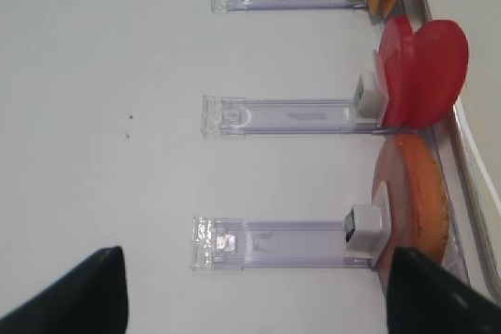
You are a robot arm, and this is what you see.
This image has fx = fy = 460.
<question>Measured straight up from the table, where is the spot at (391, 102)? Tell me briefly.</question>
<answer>Measured up from the table, the spot at (391, 102) is at 47 millimeters.</answer>
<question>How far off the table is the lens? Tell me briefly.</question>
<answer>The lens's height over the table is 312 millimeters.</answer>
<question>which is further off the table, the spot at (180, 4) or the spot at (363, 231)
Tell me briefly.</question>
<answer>Of the spot at (180, 4) and the spot at (363, 231), the spot at (363, 231) is higher.</answer>
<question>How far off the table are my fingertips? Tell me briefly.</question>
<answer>The tool tip's height over the table is 194 millimeters.</answer>
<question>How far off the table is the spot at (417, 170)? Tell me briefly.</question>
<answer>Measured up from the table, the spot at (417, 170) is at 98 millimeters.</answer>
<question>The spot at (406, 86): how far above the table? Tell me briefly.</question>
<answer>Relative to the table, the height of the spot at (406, 86) is 67 millimeters.</answer>
